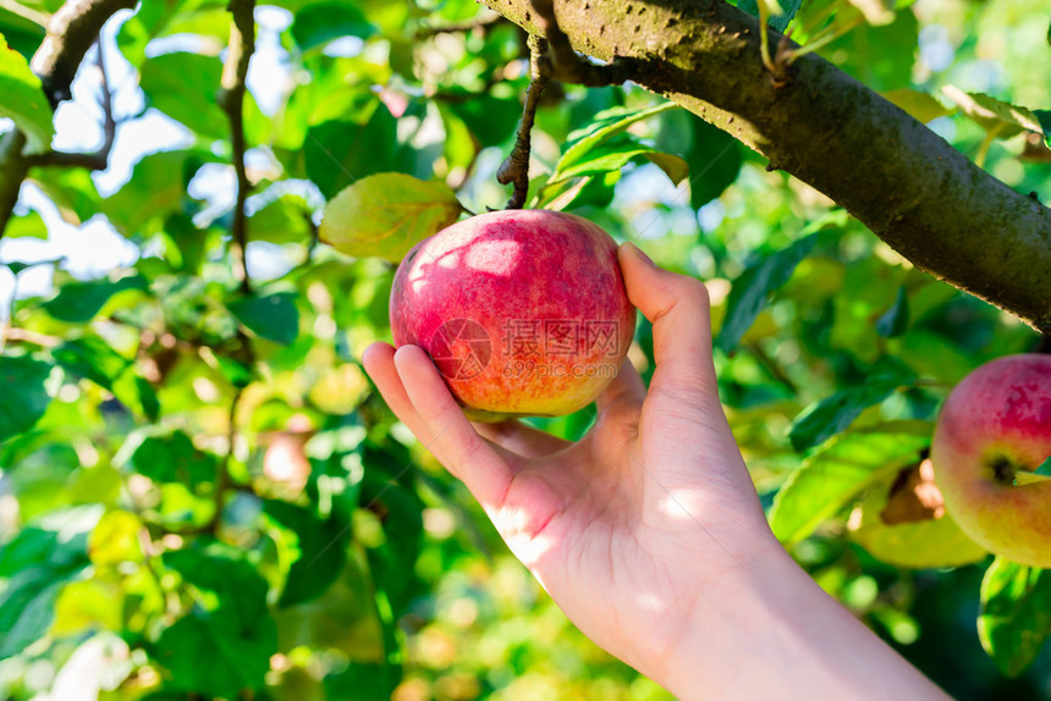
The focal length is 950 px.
**Question:** What does the red apple at [517, 310] measure across?
**Answer:** 7.6 centimetres

**Question:** What's the distance to the red apple at [517, 310] from the camera position?
**Answer:** 29.6 centimetres

